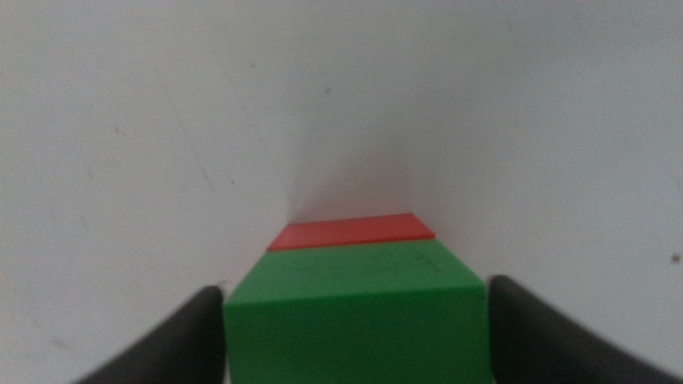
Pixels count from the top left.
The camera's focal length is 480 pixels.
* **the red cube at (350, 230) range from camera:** 17.3cm
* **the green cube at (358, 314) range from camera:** 10.0cm
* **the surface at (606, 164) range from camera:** 18.8cm
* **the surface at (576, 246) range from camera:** 19.0cm
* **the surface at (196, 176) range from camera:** 18.6cm
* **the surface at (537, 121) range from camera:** 18.7cm
